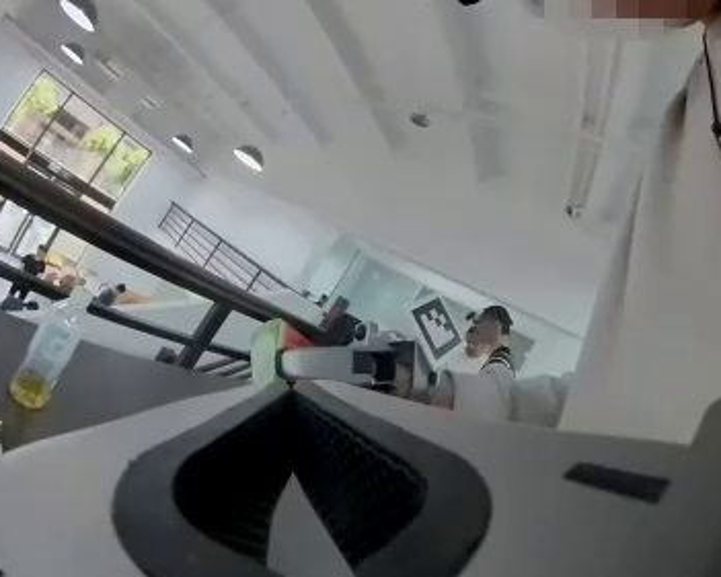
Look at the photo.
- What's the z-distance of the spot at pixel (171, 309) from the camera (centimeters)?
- The spot at pixel (171, 309) sits about 219.4 centimeters away.
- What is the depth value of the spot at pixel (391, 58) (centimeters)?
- Depth: 270.8 centimeters.
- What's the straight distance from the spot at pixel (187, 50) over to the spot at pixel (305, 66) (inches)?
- I'd say 77.7 inches.
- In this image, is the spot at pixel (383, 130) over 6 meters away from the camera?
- No
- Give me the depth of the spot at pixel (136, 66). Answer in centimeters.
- Depth: 356.7 centimeters.
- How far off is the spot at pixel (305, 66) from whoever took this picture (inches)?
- About 124.7 inches from the camera.
